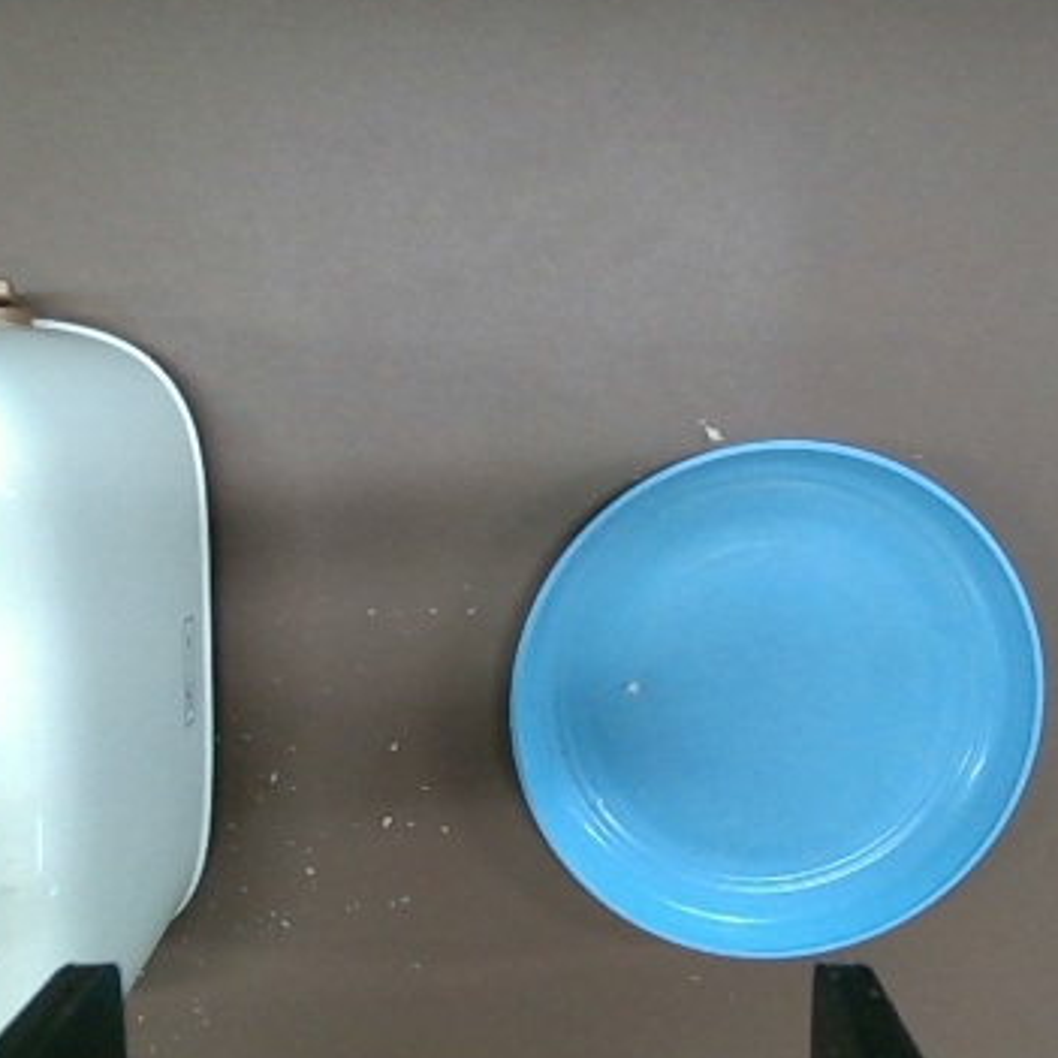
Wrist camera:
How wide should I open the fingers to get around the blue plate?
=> The blue plate: about 20 cm.
